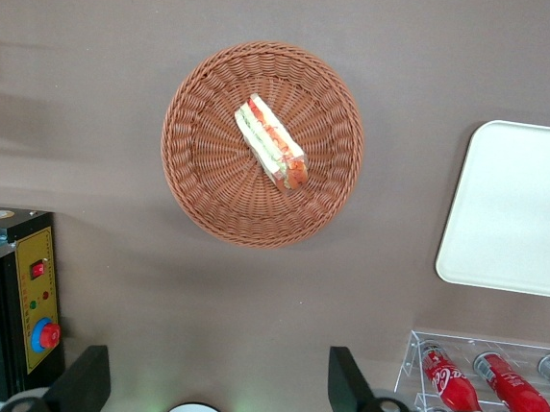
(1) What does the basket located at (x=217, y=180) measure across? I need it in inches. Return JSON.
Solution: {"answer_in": 11.5}
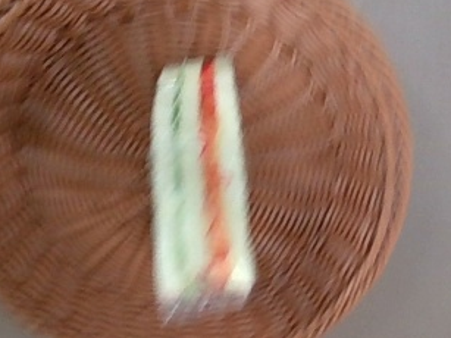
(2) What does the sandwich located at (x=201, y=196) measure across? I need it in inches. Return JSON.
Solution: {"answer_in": 2.1}
